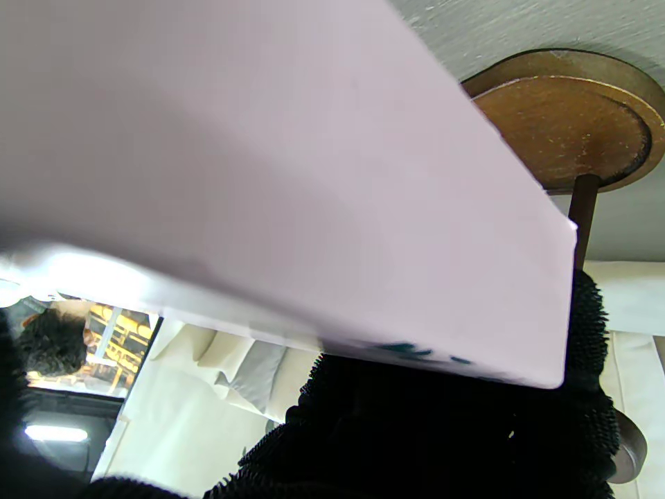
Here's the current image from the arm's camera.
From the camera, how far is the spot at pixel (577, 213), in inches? 9.0in
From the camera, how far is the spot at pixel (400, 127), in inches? 2.5in
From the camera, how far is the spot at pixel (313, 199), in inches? 2.1in
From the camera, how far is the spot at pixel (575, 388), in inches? 3.6in
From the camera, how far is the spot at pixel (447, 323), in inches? 2.6in
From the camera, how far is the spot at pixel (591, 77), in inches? 6.6in
